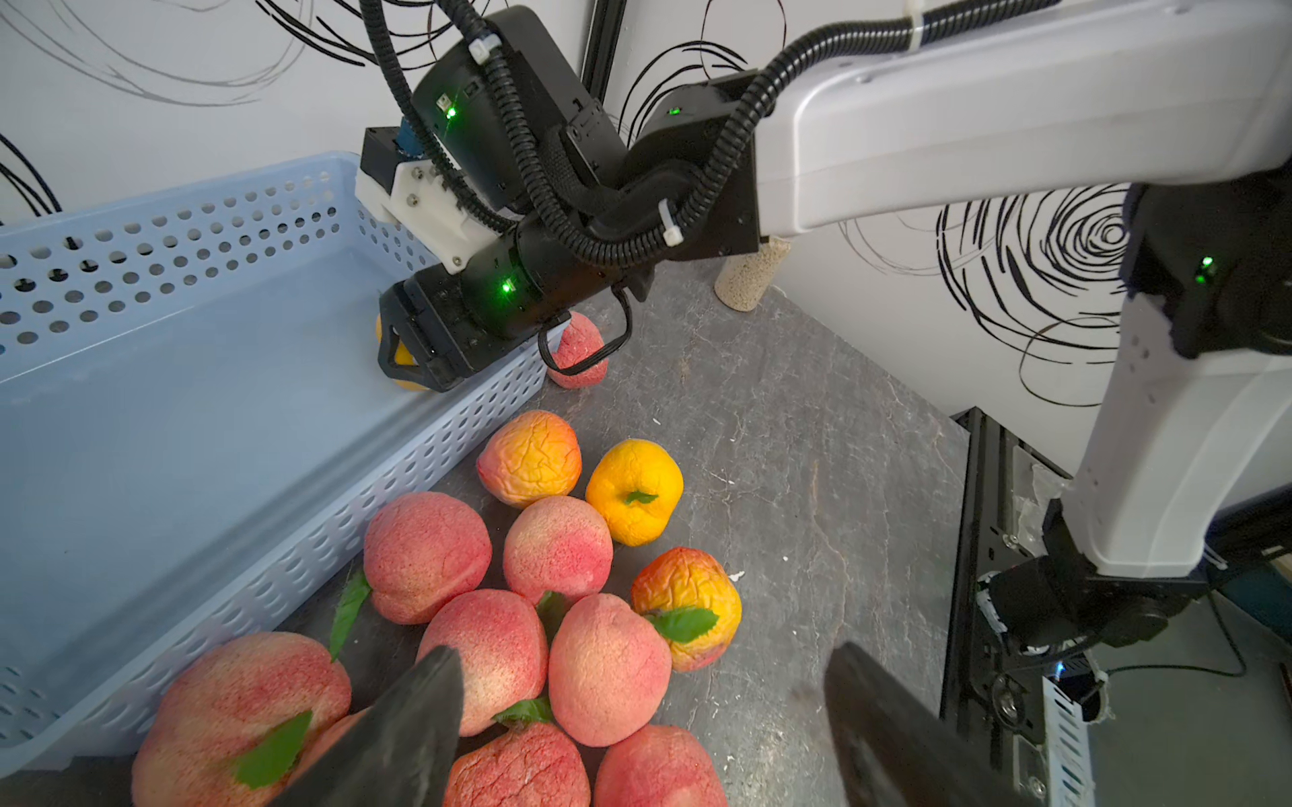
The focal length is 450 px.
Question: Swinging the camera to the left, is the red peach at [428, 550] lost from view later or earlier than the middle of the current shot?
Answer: later

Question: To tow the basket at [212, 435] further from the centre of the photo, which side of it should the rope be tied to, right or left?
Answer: left

